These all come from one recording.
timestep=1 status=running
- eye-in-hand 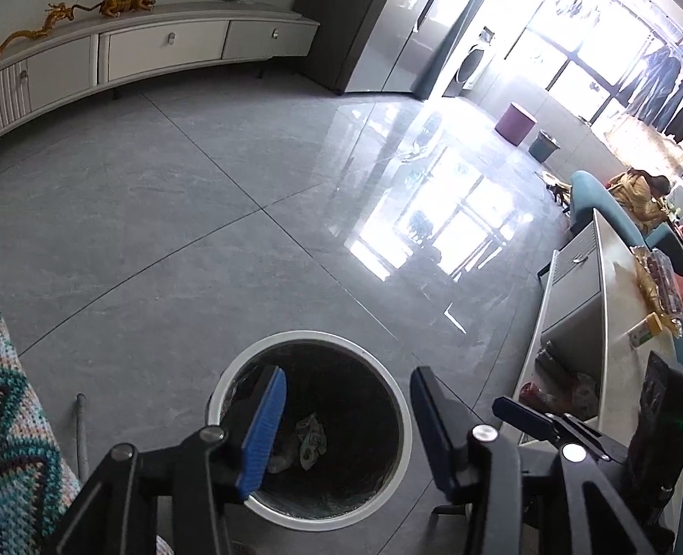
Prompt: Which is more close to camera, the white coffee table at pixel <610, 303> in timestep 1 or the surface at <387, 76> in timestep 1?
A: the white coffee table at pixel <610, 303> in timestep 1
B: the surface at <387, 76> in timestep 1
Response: A

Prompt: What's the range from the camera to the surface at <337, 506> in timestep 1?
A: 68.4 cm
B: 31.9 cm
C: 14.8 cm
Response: B

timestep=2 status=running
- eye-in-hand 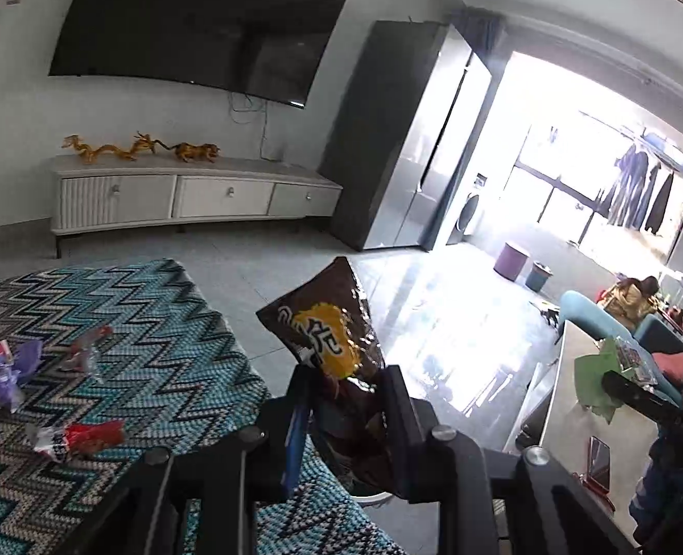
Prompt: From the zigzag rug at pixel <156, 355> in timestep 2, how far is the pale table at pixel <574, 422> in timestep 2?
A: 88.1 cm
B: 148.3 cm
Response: A

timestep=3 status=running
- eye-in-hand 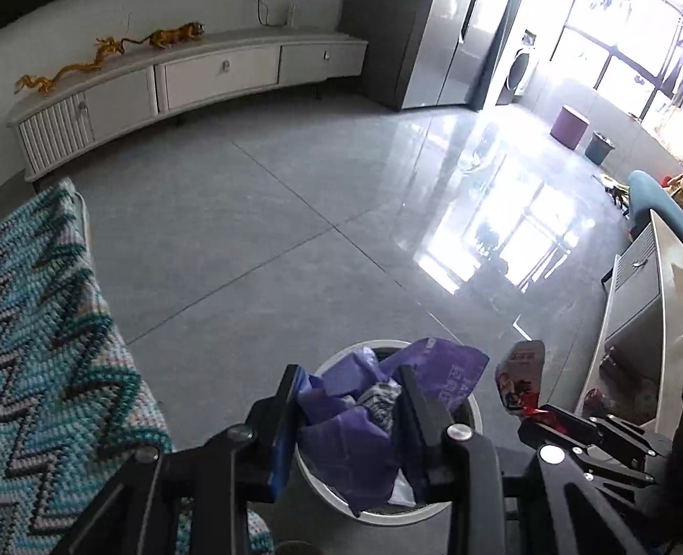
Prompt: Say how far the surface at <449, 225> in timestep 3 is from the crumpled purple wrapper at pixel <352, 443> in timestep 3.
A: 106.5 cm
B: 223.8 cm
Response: A

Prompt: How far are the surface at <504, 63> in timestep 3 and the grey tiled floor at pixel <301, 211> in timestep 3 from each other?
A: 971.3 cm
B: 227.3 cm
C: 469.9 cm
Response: B

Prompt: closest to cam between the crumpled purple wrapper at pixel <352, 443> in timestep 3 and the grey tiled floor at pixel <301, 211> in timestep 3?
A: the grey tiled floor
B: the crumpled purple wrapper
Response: B

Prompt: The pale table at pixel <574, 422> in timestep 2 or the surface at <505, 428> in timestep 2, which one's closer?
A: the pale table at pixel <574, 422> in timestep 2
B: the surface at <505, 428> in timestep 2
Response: A

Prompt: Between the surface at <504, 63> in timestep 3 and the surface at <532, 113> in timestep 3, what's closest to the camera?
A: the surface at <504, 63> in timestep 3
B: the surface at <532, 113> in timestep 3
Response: A

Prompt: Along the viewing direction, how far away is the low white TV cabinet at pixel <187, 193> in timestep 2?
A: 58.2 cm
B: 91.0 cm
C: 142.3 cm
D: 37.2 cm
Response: C

